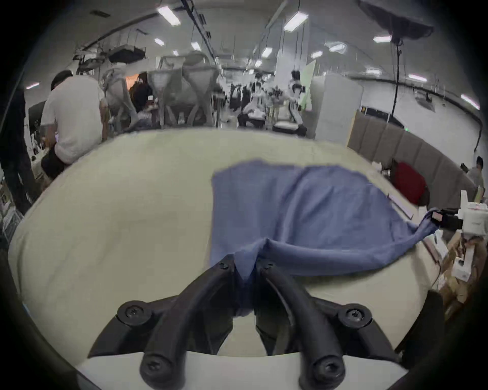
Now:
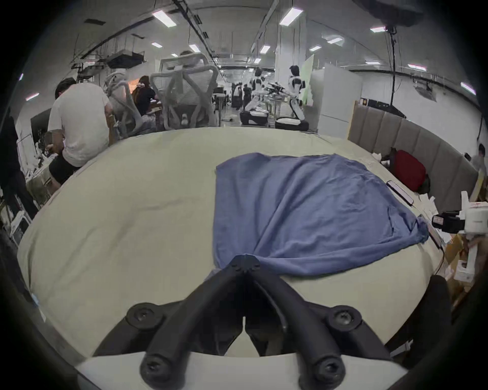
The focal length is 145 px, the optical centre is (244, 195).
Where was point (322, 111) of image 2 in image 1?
[321, 116]
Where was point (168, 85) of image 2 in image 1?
[167, 82]
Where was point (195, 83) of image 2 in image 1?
[194, 82]
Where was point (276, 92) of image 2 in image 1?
[275, 95]
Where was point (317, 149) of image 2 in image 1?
[319, 157]
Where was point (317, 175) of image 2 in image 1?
[321, 186]
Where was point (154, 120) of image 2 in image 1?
[150, 117]
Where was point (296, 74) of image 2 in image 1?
[297, 79]
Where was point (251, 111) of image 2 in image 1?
[249, 113]
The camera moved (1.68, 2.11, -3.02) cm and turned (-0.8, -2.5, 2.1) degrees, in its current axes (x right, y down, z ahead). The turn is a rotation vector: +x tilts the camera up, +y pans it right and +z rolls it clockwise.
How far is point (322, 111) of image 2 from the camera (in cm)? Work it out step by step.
In image 1: (321, 116)
Lens distortion: too large to triangulate
Estimated depth ~ 248.4 cm
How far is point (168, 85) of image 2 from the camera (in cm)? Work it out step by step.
In image 1: (167, 82)
Lens distortion: too large to triangulate
Estimated depth ~ 73.0 cm
